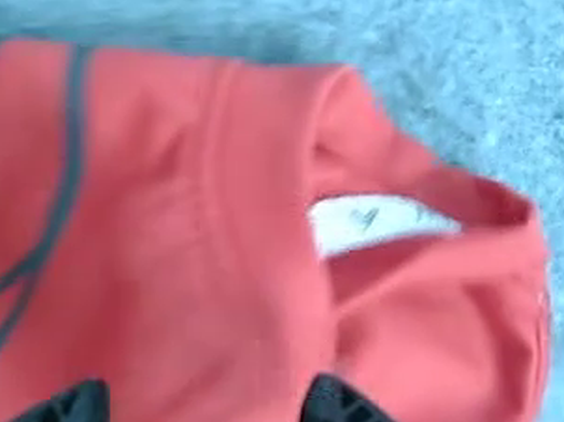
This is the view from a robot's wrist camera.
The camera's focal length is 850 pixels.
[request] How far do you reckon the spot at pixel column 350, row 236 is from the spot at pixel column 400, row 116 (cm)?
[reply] 3.8 centimetres.
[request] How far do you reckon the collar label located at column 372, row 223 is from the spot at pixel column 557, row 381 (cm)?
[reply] 5.6 centimetres.
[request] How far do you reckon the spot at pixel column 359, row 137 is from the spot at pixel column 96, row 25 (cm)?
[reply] 6.1 centimetres.
